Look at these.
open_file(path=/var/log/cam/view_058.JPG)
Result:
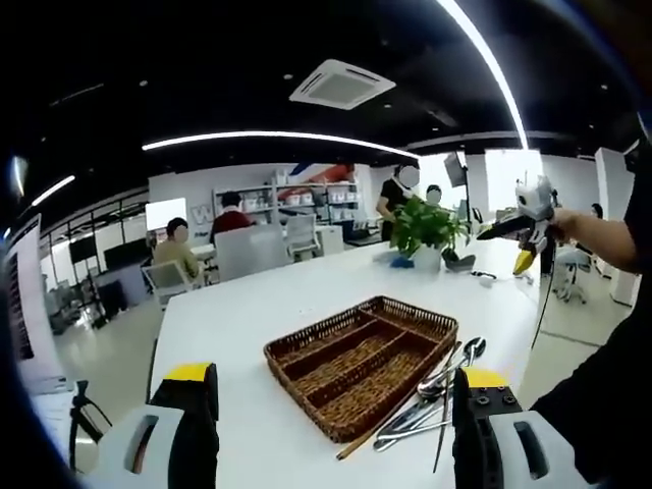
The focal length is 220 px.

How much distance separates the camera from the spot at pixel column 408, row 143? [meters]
4.220 m.

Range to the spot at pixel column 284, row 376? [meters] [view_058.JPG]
0.316 m.

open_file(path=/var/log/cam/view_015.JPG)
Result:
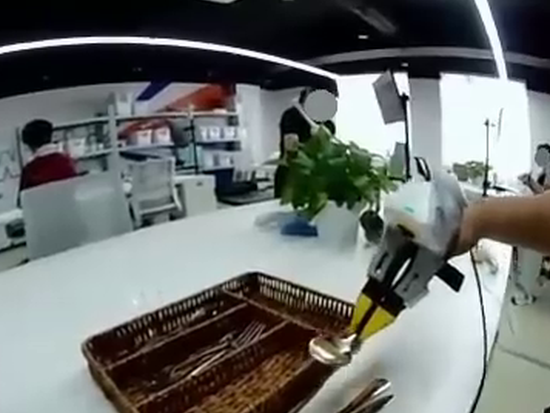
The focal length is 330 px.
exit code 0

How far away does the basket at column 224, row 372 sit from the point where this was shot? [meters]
0.352 m.

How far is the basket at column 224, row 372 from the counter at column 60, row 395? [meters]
0.234 m.

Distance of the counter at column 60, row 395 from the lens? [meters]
0.310 m.

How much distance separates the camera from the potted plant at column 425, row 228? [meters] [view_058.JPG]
0.806 m.

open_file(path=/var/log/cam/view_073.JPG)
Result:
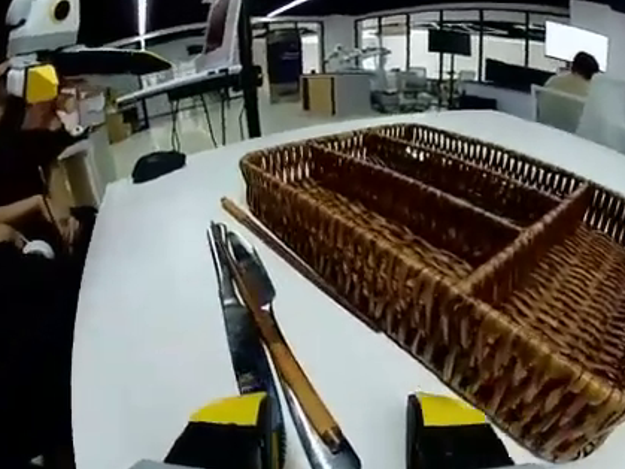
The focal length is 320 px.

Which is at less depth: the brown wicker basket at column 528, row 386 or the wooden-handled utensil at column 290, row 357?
The brown wicker basket.

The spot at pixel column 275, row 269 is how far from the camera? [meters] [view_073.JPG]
0.224 m.

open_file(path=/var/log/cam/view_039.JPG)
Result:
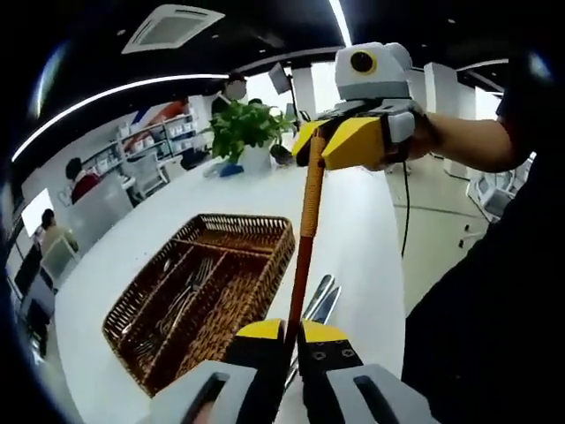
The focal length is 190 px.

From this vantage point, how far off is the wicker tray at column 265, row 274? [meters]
0.238 m.

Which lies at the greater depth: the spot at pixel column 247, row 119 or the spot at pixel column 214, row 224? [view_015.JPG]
The spot at pixel column 247, row 119.

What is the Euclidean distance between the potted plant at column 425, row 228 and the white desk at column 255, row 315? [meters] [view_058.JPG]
0.707 m.

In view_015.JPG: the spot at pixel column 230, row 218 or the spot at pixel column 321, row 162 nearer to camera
The spot at pixel column 321, row 162.

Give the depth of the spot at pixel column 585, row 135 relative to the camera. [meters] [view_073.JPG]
0.754 m.

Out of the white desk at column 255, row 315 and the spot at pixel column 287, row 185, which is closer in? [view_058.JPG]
The white desk at column 255, row 315.

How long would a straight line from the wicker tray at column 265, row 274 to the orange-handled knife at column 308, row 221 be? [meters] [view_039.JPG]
0.167 m.

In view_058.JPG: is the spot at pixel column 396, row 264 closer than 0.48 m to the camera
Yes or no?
No.

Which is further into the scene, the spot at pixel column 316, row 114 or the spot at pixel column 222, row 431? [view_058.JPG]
The spot at pixel column 316, row 114.

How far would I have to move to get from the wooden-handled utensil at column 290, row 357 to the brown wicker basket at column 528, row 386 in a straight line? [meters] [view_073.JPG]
0.114 m.

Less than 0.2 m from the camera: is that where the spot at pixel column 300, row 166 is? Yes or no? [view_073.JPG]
No.

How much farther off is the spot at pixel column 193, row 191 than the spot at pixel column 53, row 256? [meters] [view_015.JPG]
2.158 m.

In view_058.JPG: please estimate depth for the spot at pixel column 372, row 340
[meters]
0.466 m.

